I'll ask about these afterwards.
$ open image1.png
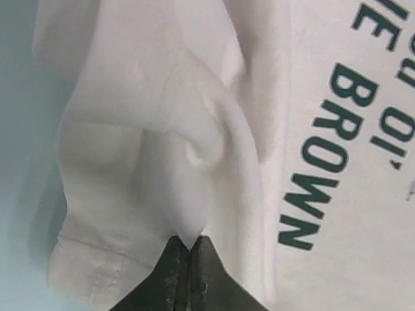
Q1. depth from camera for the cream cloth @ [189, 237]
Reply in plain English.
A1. Relative to the camera, the cream cloth @ [189, 237] sits at a depth of 138 mm.

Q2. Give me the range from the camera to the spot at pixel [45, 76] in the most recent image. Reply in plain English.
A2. The range from the camera to the spot at pixel [45, 76] in the most recent image is 156 mm.

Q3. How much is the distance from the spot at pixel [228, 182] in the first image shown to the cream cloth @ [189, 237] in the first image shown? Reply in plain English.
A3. The real-world distance between the spot at pixel [228, 182] in the first image shown and the cream cloth @ [189, 237] in the first image shown is approximately 35 mm.

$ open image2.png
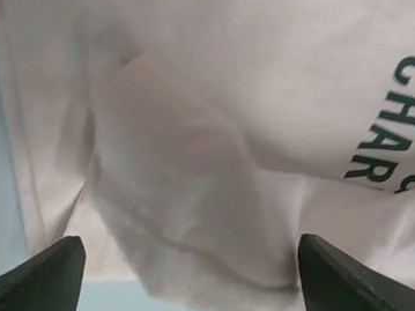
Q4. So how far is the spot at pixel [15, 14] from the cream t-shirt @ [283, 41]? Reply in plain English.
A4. The actual distance between the spot at pixel [15, 14] and the cream t-shirt @ [283, 41] is close to 101 mm.

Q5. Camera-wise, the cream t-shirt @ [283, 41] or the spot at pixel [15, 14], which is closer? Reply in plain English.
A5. Of the cream t-shirt @ [283, 41] and the spot at pixel [15, 14], the one in front from the camera's view is the spot at pixel [15, 14].

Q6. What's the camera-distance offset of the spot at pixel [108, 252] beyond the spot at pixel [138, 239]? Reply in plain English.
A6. Subtracting the depth of the spot at pixel [138, 239] from that of the spot at pixel [108, 252] gives 45 mm.

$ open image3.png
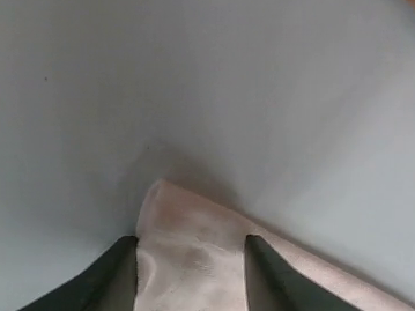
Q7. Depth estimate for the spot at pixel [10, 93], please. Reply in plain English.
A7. From the lens, the spot at pixel [10, 93] is about 127 mm away.

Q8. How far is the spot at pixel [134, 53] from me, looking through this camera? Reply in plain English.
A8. The z-distance from the camera to the spot at pixel [134, 53] is 130 mm.

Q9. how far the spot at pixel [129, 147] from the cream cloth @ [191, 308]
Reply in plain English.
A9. The spot at pixel [129, 147] and the cream cloth @ [191, 308] sit about 67 mm from each other.

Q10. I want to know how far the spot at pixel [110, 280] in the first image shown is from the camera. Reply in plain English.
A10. The spot at pixel [110, 280] in the first image shown appears at a camera distance of 167 mm.

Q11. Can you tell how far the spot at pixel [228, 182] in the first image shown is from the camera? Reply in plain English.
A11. From the look of it, the spot at pixel [228, 182] in the first image shown is 167 mm from the camera.

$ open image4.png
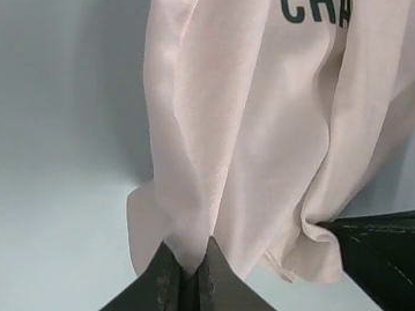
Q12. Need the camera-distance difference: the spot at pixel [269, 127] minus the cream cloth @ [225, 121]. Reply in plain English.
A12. Measured from the camera, the spot at pixel [269, 127] sits behind the cream cloth @ [225, 121] by 89 mm.

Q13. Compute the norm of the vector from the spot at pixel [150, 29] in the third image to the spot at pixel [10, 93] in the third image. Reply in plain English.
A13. Straight-line distance, the spot at pixel [150, 29] in the third image to the spot at pixel [10, 93] in the third image: 43 mm.

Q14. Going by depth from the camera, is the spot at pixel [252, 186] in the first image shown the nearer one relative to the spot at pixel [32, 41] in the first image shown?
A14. No.

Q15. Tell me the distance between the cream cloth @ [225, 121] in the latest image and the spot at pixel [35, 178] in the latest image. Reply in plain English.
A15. Measured in 3D, the distance from the cream cloth @ [225, 121] in the latest image to the spot at pixel [35, 178] in the latest image is 105 mm.

